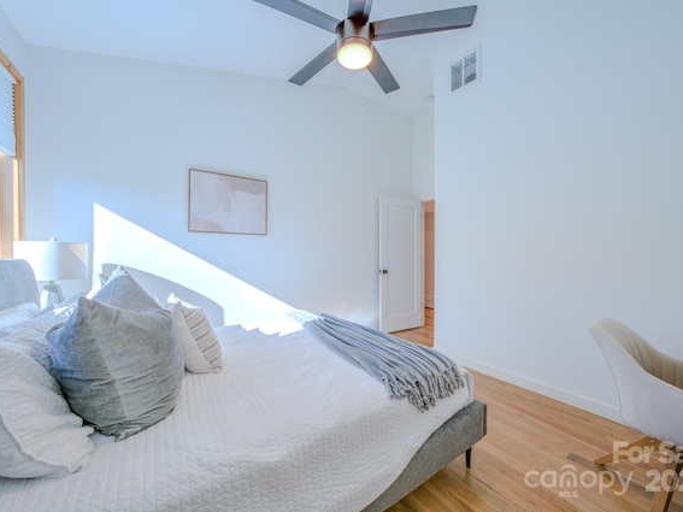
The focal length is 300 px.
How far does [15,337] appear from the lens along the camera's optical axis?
107 cm

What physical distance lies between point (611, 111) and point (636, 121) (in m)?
0.17

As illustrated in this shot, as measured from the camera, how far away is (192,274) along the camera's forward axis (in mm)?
3095

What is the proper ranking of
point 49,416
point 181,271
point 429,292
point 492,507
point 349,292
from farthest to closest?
1. point 429,292
2. point 349,292
3. point 181,271
4. point 492,507
5. point 49,416

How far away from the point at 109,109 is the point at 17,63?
22.3 inches

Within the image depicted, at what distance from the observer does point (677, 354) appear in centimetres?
180

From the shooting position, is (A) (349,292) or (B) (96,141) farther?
(A) (349,292)

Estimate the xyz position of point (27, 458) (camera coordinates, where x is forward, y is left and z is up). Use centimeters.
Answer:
(79, 79, -51)

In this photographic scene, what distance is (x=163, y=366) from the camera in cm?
112

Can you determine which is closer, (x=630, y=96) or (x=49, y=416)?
(x=49, y=416)

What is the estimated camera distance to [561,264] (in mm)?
2316

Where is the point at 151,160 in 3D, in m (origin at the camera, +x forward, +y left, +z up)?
(2.92, 1.79, 0.90)

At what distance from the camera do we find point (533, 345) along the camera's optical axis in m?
2.50

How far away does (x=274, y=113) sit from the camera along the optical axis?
11.5 feet

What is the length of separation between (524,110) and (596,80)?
497 millimetres

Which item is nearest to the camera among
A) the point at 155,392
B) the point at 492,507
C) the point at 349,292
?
the point at 155,392

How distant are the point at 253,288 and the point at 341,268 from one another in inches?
46.4

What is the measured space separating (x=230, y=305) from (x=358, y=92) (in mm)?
3168

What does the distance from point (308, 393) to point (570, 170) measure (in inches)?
97.1

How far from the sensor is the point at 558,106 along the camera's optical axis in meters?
2.31

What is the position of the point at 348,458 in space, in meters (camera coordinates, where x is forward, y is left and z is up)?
(1.12, -0.03, -0.75)

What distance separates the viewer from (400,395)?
1.30 meters

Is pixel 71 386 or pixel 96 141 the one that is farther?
pixel 96 141
